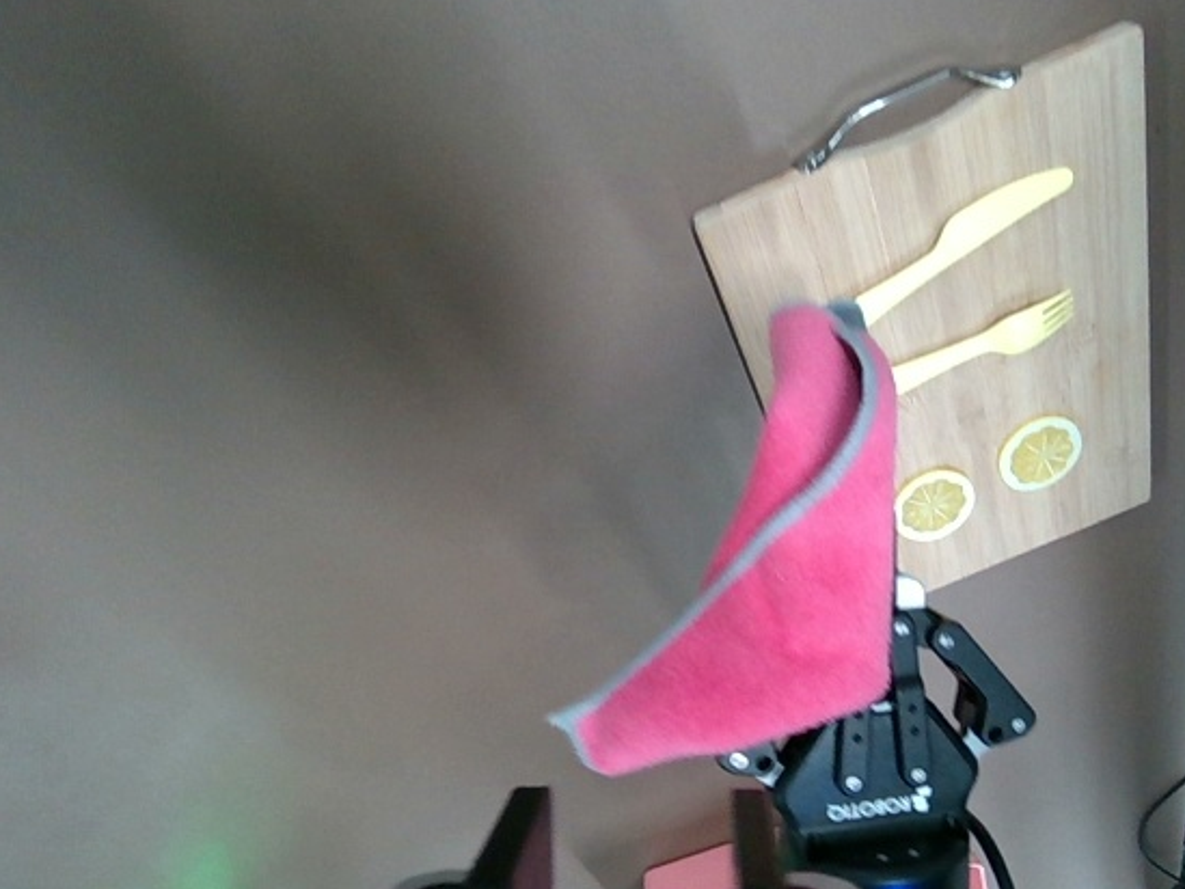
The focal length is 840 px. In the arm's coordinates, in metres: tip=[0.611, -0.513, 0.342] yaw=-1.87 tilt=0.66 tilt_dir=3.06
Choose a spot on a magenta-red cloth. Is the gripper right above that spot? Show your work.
Magenta-red cloth: pixel (780, 650)
Spot straight below the gripper: (551, 195)
Gap right in the image ≈ 0.051 m
Gap up in the image ≈ -0.051 m
Image right, in the arm's axes = (cos(yaw), sin(yaw)) = (cos(-1.87), sin(-1.87)) = (-0.295, -0.956)
Image up, in the arm's axes = (-sin(yaw), cos(yaw)) = (0.956, -0.295)
Move = gap right × image right + gap up × image up = 0.051 × (-0.295, -0.956) + (-0.051) × (0.956, -0.295) = (-0.064, -0.034) m
Target = tip + move = (0.611, -0.513) + (-0.064, -0.034) = (0.547, -0.547) m
Distance to move = √((-0.064)² + (-0.034)²) = 0.072 m
Lined up (within 0.02 m)? 0.072 ≥ 0.02, so no
